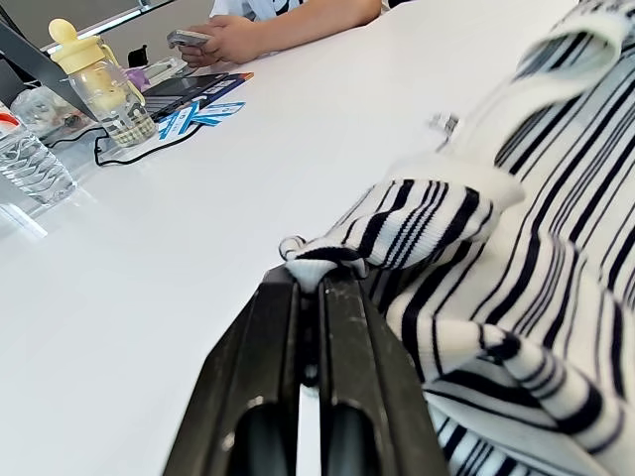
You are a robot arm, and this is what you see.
The width across the yellow-capped bottle works out to 0.08 metres.
From the lens, the yellow-capped bottle is about 0.46 metres away.
